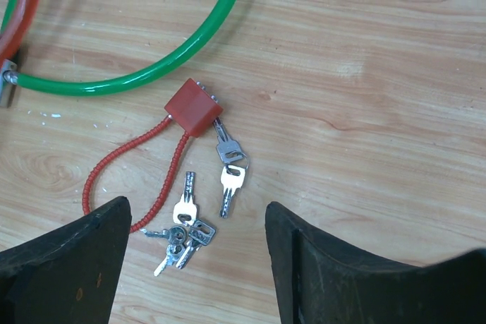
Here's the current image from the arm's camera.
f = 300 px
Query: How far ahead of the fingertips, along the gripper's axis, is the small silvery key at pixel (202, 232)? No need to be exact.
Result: 26 mm
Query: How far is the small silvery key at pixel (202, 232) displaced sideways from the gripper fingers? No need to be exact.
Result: 1 mm right
